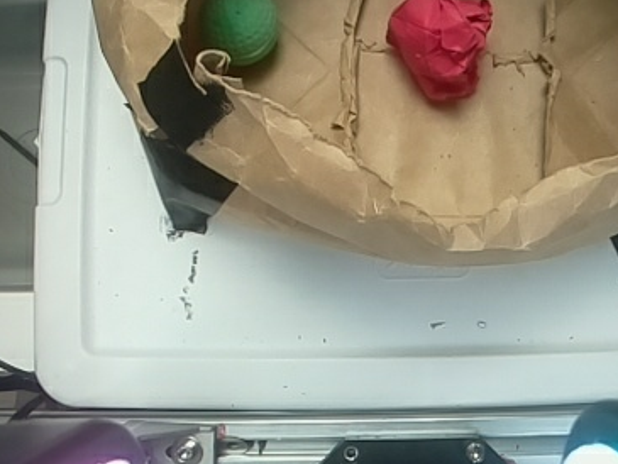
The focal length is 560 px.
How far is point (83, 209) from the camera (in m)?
0.29
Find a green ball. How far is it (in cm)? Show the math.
Pixel: (237, 9)
Edges: (202, 23), (276, 23)
Size in pixels = 276 - 202 = 74 px
Real size ≈ 3.6 cm
Depth = focal length × real size / size in pixels = 560 × 3.6 / 74 = 27.2 cm
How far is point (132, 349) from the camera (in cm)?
28.6
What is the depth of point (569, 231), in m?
0.17
